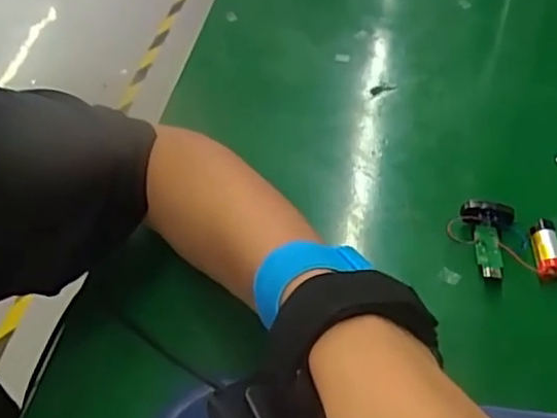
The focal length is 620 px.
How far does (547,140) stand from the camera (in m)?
0.435

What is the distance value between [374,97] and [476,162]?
98mm

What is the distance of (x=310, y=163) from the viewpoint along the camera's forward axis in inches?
18.05

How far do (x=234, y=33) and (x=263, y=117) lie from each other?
4.45 inches

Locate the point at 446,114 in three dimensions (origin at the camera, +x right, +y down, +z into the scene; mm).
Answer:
(127, -71, 458)

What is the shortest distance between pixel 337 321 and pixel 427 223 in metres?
0.217

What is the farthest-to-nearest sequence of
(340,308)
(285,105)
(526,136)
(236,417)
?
(285,105) → (526,136) → (236,417) → (340,308)

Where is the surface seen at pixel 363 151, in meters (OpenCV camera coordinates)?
(0.063, -0.042, 0.451)

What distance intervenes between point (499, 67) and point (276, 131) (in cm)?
19.0

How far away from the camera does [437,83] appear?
0.478 meters

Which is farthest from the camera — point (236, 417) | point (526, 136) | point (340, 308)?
point (526, 136)

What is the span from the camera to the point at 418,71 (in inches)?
19.30

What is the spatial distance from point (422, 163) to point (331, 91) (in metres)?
0.105

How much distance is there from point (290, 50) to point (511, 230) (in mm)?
247

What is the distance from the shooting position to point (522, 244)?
15.47 inches

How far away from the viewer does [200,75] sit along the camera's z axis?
524 millimetres

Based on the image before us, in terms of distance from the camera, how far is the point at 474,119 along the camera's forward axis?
459mm

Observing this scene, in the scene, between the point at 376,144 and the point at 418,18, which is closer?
the point at 376,144

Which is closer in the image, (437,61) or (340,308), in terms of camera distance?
(340,308)

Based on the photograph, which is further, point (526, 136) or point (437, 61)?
point (437, 61)

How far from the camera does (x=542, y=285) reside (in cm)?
36.8

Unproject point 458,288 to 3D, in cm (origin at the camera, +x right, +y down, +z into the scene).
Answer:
(11.0, 4.8, 37.9)

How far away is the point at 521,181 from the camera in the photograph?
424mm
